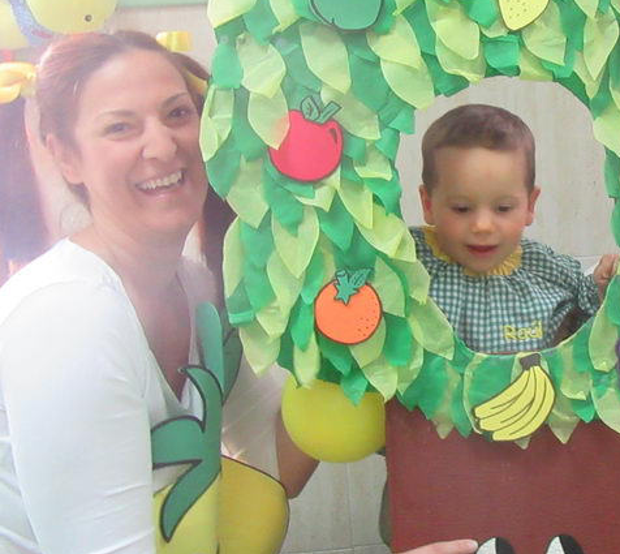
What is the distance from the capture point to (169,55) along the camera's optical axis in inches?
45.3

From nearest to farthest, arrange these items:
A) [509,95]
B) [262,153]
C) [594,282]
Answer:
1. [262,153]
2. [594,282]
3. [509,95]

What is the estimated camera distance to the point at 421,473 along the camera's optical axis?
1041 mm

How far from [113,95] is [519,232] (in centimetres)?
46

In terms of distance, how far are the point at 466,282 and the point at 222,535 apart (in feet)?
1.40

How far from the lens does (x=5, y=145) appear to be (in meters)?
1.21

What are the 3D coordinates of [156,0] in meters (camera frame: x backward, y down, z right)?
(-1.60, -0.44, -0.24)

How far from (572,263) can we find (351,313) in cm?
34

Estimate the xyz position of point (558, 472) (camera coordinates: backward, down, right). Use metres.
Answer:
(-1.03, 0.20, 0.25)

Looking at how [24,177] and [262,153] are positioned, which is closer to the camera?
[262,153]

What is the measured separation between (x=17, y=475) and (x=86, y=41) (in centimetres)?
46

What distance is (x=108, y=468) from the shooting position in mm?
1005

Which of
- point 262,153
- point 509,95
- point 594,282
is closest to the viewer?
point 262,153

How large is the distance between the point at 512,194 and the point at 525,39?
0.19 metres

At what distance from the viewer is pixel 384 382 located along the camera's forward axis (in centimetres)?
101

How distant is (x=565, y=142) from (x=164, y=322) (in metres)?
0.73

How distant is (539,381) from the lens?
1.01 meters

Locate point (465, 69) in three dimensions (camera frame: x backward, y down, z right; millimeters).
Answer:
(-962, -200, 150)

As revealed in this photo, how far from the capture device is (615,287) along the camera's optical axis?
3.34ft

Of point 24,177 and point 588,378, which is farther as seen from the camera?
point 24,177

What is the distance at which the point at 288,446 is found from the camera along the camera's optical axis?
1.28 metres

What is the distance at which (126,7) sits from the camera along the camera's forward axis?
5.27 feet
